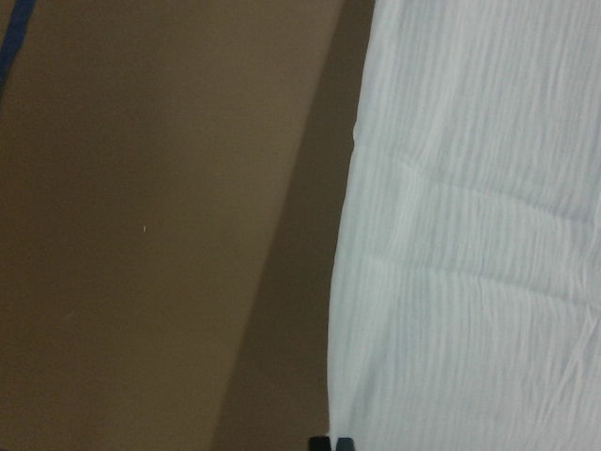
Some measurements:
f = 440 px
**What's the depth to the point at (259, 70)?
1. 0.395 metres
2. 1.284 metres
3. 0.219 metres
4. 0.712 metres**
3

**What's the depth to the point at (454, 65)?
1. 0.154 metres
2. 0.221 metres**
2

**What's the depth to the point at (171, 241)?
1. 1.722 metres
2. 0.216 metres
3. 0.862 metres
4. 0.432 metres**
2

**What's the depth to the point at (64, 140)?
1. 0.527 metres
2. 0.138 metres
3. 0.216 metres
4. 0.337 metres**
3

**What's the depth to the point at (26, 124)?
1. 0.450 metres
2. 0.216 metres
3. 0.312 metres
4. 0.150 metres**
2

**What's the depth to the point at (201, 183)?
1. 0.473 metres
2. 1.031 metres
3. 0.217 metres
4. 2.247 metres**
3

